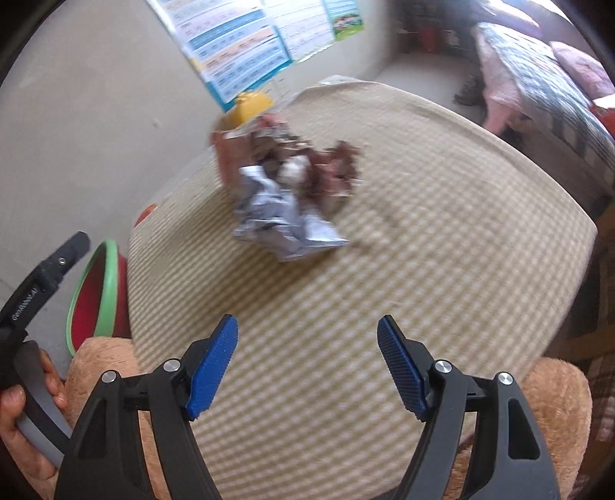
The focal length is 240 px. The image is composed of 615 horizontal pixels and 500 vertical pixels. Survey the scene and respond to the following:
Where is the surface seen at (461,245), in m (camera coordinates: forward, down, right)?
(0.169, -0.011, 0.129)

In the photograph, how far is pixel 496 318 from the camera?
13.2 centimetres

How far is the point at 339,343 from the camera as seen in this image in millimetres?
170

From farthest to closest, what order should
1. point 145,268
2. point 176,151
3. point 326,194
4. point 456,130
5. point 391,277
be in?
point 176,151 > point 145,268 > point 456,130 > point 326,194 > point 391,277

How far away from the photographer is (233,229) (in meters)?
0.26

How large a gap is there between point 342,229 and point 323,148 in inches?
5.13

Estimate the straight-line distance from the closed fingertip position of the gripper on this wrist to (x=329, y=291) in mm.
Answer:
66

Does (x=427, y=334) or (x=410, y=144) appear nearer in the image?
(x=427, y=334)

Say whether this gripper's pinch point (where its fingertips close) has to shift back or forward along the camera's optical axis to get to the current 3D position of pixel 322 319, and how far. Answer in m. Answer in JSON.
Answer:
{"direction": "forward", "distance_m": 0.054}

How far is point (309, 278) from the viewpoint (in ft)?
0.67

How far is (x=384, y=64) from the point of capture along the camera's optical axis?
123.0 centimetres

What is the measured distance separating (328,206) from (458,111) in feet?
4.00

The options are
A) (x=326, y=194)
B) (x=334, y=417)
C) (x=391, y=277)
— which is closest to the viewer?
(x=334, y=417)

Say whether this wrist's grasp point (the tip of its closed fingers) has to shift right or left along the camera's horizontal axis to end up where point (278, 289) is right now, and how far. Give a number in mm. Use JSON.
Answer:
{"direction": "left", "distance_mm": 27}

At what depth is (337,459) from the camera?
0.13 meters

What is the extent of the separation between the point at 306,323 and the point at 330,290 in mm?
33

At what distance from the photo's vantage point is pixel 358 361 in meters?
0.16

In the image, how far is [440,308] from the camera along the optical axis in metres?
0.15

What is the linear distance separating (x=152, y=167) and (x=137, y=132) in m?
0.12

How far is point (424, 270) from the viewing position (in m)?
0.17

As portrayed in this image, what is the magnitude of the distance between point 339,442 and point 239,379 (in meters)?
0.10

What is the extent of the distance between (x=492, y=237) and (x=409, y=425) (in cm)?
16.6

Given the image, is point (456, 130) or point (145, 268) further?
point (145, 268)

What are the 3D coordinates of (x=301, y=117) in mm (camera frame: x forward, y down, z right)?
(334, -229, -11)

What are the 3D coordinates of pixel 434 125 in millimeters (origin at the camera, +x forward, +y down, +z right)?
(239, -173, 164)

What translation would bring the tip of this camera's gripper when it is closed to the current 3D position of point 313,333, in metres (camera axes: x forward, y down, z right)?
(0.051, 0.022, 0.004)

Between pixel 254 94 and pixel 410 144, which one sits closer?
pixel 410 144
